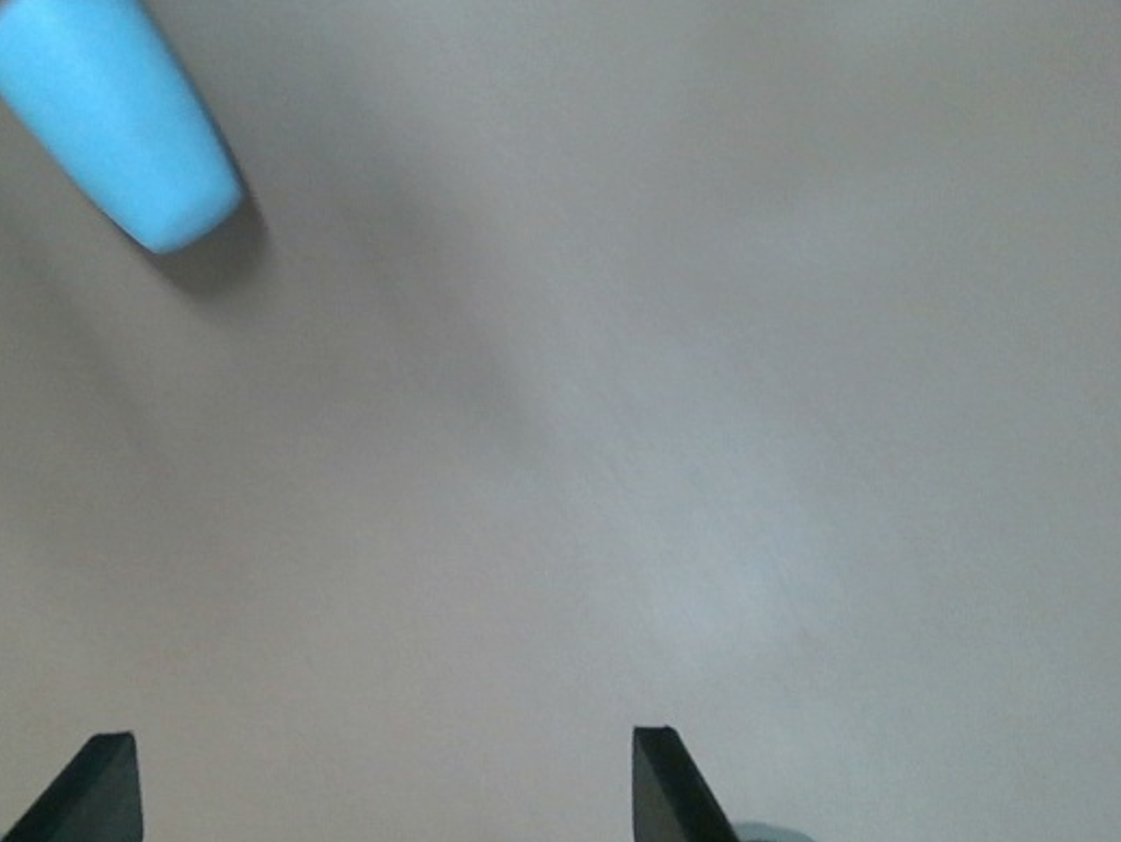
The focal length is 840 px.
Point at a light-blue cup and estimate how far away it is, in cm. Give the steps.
Position in the image: (74, 53)
Edge pixels: (54, 156), (177, 61)
Span in pixels = √((177 − 54)² + (156 − 61)²) = 155 px
Physical span ≈ 7.0 cm
Depth = focal length × physical span / span in pixels = 840 × 7.0 / 155 = 37.9 cm
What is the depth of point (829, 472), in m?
0.408
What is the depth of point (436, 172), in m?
0.406
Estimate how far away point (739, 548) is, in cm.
41.7
